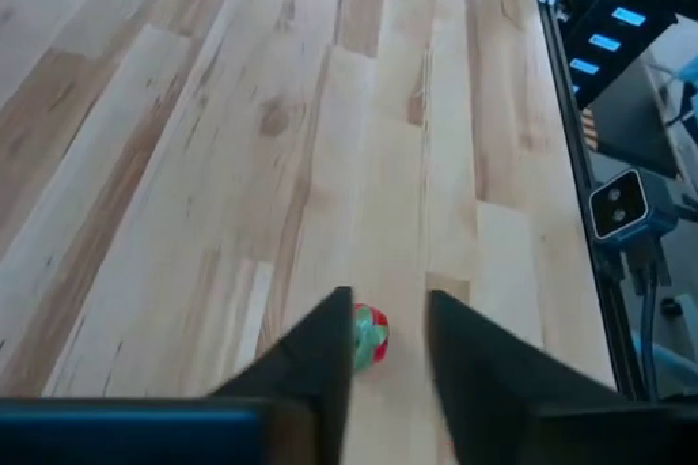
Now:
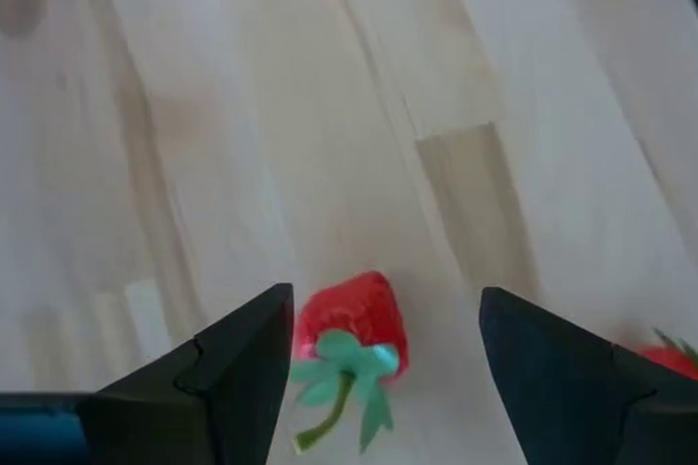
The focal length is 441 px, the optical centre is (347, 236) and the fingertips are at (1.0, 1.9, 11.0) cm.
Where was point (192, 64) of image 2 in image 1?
[337, 182]
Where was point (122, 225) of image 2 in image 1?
[271, 234]
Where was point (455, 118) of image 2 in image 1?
[451, 270]
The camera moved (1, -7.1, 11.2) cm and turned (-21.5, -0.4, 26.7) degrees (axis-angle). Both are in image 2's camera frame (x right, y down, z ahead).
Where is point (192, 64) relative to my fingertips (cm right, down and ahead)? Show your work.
Match in image 1: (337, 182)
Lens distortion: small
Without the rotation = (337, 182) rotated by (21.5, 0.4, -26.7) degrees = (272, 15)
Parallax in x = 272 - 192 = 80 px
Pixels from centre = 272 - 347 = -75 px
Depth = (focal length * move right - pixels from centre * move ahead) / parallax = (441 * 1 - (-75) * 11.2) / 80 = (441 - (-840)) / 80 = 1281 / 80 = 16.0 cm
Right of the camera = (x - centre x) * depth / focal length = (192 - 347) * 16.0 / 441 = -5.6 cm
Down from the camera = (y - centre y) * depth / focal length = (64 - 236) * 16.0 / 441 = -6.2 cm
Offset = (right, down, depth) - fingertips = (-5.6, -6.2, 16.0) - (1.0, 1.9, 11.0) = (-6.6, -8.1, 5.0) cm
Between the fingers? no
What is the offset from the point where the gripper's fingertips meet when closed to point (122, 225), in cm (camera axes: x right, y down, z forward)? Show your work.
Match in image 1: (271, 234)
Lens distortion: small
Without the rotation = (271, 234) rotated by (21.5, 0.4, -26.7) degrees = (238, 104)
Parallax in y = 104 - 225 = -121 px
Pixels from centre = 104 - 236 = -132 px
Depth = (focal length * move down - pixels from centre * move ahead) / parallax = (441 * (-7.1) - (-132) * 11.2) / (-121) = (-3131.1 - (-1478.4)) / (-121) = -1652.7 / (-121) = 13.7 cm
Right of the camera = (x - centre x) * depth / focal length = (122 - 347) * 13.7 / 441 = -7.0 cm
Down from the camera = (y - centre y) * depth / focal length = (225 - 236) * 13.7 / 441 = -0.3 cm
Offset = (right, down, depth) - fingertips = (-7.0, -0.3, 13.7) - (1.0, 1.9, 11.0) = (-8.0, -2.2, 2.7) cm
Between the fingers? no
